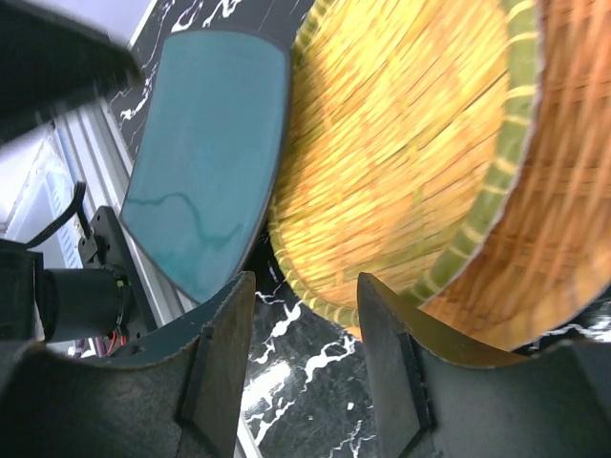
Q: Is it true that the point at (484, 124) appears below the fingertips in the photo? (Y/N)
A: N.
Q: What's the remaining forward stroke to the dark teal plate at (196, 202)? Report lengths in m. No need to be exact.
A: 0.11 meters along the approach axis.
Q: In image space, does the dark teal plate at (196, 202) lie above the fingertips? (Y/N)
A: Y.
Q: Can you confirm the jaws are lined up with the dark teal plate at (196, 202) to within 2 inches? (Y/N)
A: N.
